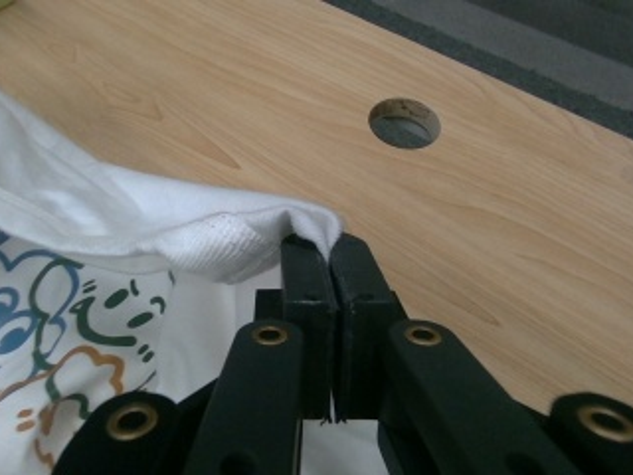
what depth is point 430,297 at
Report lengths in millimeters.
238 mm.

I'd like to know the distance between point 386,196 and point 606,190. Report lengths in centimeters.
14.0 cm

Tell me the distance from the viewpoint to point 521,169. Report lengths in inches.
Looks like 11.4 in.

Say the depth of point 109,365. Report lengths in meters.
Looks like 0.194 m.

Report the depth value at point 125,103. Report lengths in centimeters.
29.8 cm or so.

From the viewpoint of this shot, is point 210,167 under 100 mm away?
No.

